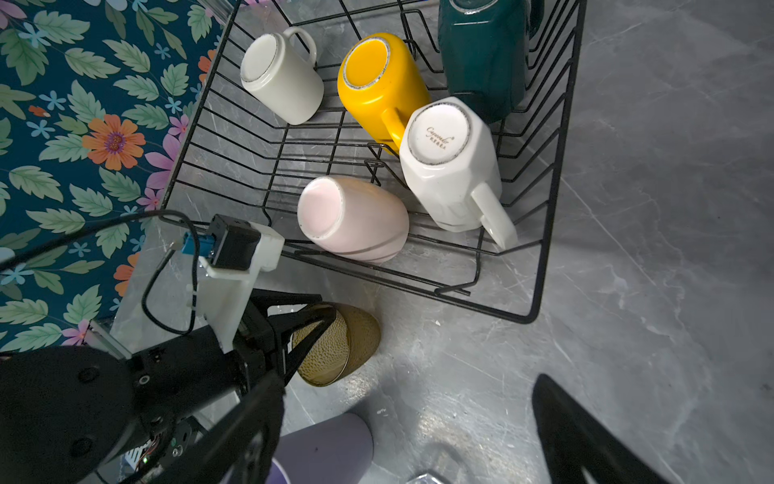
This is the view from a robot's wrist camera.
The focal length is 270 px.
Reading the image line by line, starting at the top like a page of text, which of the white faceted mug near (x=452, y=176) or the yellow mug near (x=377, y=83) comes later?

the white faceted mug

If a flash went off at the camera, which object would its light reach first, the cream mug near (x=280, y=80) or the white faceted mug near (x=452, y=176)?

the white faceted mug

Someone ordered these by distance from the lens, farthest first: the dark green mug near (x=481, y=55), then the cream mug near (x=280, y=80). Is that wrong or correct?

wrong

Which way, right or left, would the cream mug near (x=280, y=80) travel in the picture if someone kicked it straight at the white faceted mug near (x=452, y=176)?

right

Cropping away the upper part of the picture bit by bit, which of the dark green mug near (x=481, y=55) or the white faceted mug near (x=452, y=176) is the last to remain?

the white faceted mug

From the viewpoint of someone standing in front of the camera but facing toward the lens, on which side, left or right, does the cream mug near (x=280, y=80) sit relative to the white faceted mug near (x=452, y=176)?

right

